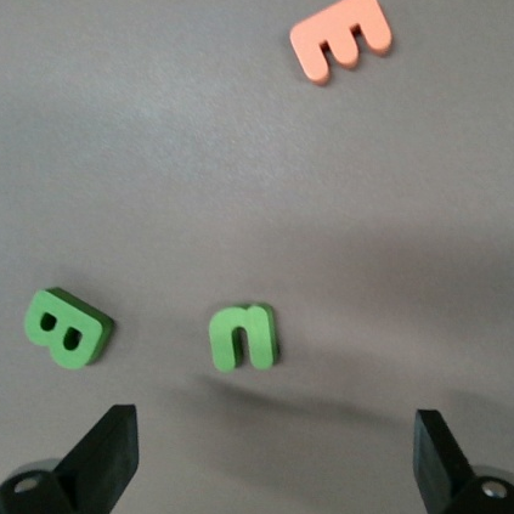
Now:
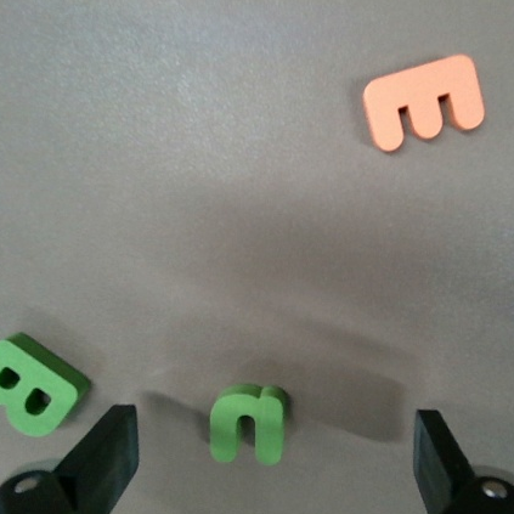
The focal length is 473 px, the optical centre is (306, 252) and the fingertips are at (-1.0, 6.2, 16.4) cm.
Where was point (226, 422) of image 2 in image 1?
[223, 333]
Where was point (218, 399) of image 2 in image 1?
[214, 315]
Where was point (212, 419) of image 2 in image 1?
[210, 332]
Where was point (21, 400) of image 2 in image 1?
[59, 339]
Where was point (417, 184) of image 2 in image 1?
[351, 107]
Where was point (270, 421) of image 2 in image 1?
[259, 329]
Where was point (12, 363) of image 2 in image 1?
[50, 309]
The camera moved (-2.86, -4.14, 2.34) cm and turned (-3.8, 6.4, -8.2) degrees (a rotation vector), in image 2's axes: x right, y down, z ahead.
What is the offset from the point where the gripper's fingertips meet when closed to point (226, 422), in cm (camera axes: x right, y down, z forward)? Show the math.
Same point in image 1: (223, 333)
Lens distortion: small
Without the rotation = (223, 333) rotated by (3.8, -6.4, 8.2) degrees = (160, 286)
Disparity in y = 286 - 422 = -136 px
Pixels from centre = 286 - 252 = 34 px
Depth = (focal length · move down - pixels from centre · move ahead) / disparity = (473 · (-4.14) - 34 · 2.34) / (-136) = (-1958.22 - 79.56) / (-136) = -2037.78 / (-136) = 15.0 cm
Right of the camera = (x - centre x) · depth / focal length = (226 - 306) · 15.0 / 473 = -2.5 cm
Down from the camera = (y - centre y) · depth / focal length = (422 - 252) · 15.0 / 473 = 5.4 cm
Offset = (right, down, depth) - fingertips = (-2.5, 5.4, 15.0) - (-1.0, 6.2, 16.4) = (-1.5, -0.8, -1.4) cm
If I closed now, would that point be between the fingertips? yes
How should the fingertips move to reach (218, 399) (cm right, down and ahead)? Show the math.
Same point in image 1: (214, 315)
Lens distortion: small
Without the rotation = (214, 315) rotated by (3.8, -6.4, 8.2) degrees = (152, 267)
Disparity in y = 267 - 399 = -132 px
Pixels from centre = 267 - 252 = 15 px
Depth = (focal length · move down - pixels from centre · move ahead) / disparity = (473 · (-4.14) - 15 · 2.34) / (-132) = (-1958.22 - 35.1) / (-132) = -1993.32 / (-132) = 15.1 cm
Right of the camera = (x - centre x) · depth / focal length = (218 - 306) · 15.1 / 473 = -2.8 cm
Down from the camera = (y - centre y) · depth / focal length = (399 - 252) · 15.1 / 473 = 4.7 cm
Offset = (right, down, depth) - fingertips = (-2.8, 4.7, 15.1) - (-1.0, 6.2, 16.4) = (-1.8, -1.5, -1.3) cm
If I closed now, would that point be between the fingertips? maybe
